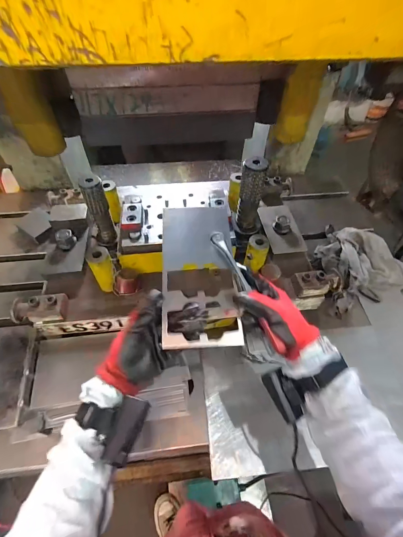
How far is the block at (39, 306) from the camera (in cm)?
51.7
